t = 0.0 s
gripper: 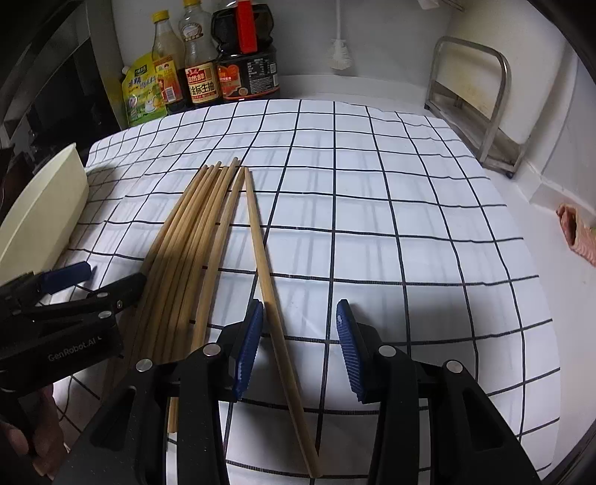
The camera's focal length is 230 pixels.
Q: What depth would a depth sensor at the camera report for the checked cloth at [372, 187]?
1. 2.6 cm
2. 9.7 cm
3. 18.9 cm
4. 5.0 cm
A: 3.
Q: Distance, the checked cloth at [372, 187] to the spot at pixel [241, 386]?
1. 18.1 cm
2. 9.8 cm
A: 1.
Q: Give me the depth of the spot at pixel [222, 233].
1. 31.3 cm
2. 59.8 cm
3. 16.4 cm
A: 3.
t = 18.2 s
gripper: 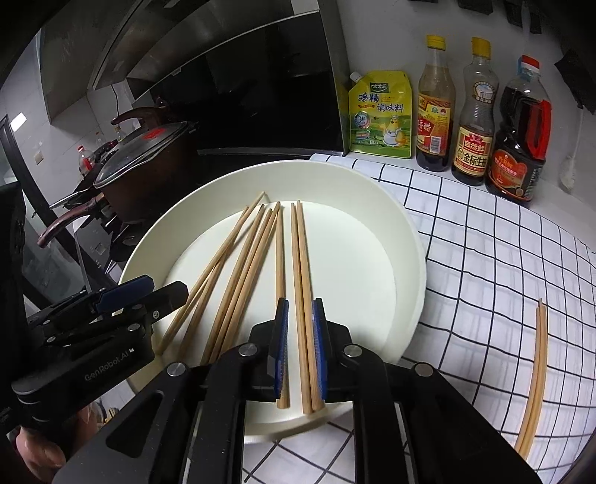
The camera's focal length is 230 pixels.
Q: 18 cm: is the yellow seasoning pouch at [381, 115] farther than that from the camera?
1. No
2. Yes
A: 2.
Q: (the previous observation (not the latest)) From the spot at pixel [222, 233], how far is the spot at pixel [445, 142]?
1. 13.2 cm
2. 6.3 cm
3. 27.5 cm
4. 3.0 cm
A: 3.
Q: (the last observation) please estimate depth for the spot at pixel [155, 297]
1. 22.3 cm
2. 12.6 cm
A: 2.
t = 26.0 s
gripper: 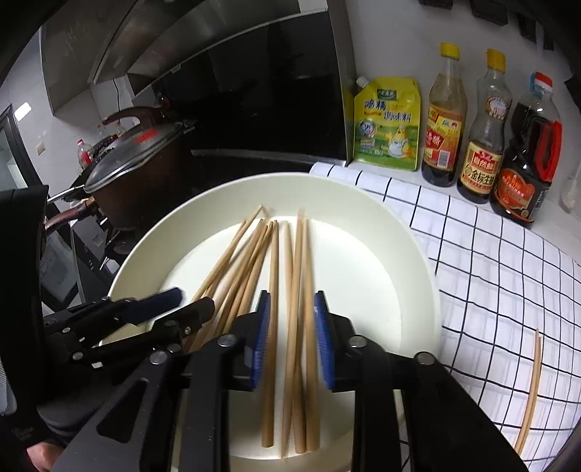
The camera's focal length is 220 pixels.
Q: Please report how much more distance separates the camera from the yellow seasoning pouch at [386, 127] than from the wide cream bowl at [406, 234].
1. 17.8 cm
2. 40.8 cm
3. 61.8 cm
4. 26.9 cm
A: 1.
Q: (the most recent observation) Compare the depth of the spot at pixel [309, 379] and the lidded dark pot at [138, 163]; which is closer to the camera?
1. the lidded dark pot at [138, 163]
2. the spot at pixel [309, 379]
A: 2.
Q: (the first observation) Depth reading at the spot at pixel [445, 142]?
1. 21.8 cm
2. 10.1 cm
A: 1.
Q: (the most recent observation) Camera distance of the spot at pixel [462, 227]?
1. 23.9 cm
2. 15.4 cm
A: 1.
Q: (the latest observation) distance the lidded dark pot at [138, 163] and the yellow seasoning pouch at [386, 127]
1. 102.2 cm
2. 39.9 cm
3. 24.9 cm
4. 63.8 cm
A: 2.
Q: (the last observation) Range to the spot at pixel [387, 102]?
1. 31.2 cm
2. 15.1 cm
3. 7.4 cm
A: 1.
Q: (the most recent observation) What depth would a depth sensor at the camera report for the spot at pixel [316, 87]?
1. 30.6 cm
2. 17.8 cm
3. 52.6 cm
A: 1.
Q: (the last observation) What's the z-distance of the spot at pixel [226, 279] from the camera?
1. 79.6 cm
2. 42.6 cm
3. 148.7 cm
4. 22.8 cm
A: 4.
